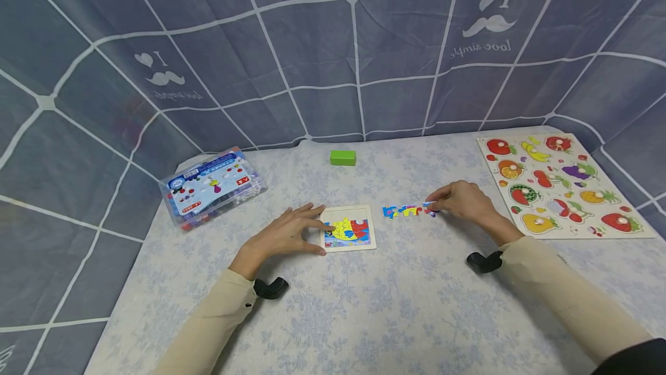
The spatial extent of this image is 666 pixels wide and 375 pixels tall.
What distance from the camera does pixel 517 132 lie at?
61.6 cm

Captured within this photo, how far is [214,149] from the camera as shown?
708 mm

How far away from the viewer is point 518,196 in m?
0.509

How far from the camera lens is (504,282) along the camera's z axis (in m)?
0.417

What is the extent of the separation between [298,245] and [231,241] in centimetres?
17.2

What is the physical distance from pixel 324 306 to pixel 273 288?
9.4cm

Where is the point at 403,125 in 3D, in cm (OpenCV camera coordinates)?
(17.4, -17.7, 63.2)

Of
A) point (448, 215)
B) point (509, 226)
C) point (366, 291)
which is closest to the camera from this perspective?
point (509, 226)

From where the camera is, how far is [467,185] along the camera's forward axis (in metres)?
0.442

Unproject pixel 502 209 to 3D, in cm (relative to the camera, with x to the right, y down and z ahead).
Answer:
(33.7, 5.0, 49.8)

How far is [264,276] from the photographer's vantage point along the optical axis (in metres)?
0.460

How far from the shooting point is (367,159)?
61.7 cm

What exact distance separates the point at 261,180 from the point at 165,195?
0.222 meters

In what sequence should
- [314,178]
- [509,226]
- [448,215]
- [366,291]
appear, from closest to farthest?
[509,226], [366,291], [448,215], [314,178]

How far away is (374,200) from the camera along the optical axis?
1.780ft

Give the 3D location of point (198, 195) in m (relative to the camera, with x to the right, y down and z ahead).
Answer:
(-0.306, 0.021, 0.547)

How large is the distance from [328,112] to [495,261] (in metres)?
0.474

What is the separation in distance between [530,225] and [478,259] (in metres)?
0.151

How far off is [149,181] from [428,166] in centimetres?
64.1

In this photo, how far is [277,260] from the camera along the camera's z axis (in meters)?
0.478

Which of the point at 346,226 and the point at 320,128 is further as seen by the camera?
the point at 320,128

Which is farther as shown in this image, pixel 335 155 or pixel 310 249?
pixel 335 155

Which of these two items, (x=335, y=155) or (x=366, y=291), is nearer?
(x=366, y=291)
